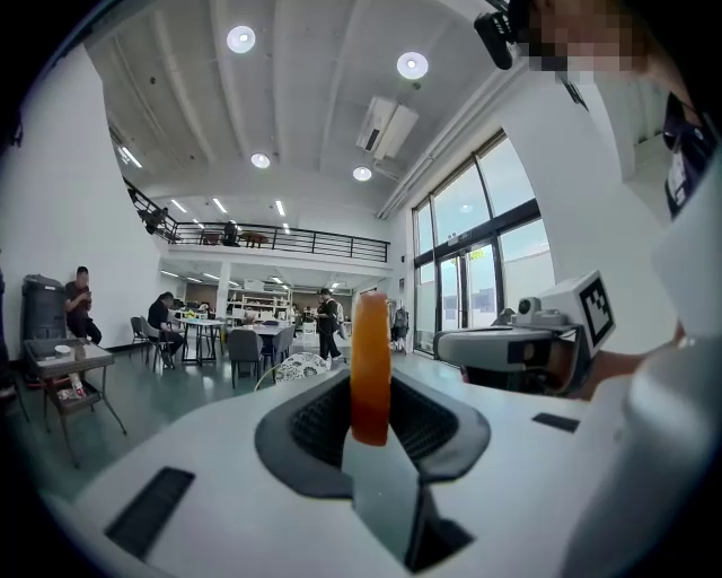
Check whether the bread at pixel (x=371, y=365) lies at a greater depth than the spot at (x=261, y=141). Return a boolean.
false
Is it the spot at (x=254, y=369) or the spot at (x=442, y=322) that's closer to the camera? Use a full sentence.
Looking at the spot at (x=254, y=369) and the spot at (x=442, y=322), what sits nearer the lens is the spot at (x=254, y=369).
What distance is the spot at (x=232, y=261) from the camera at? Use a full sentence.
Along the camera's viewing axis, the spot at (x=232, y=261) is 4.32 metres out.
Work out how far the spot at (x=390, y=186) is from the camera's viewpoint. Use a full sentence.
From the viewpoint of this photo, the spot at (x=390, y=186) is 5.16 metres away.
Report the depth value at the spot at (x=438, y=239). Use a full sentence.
The camera's distance to the spot at (x=438, y=239) comes out to 3.88 metres.
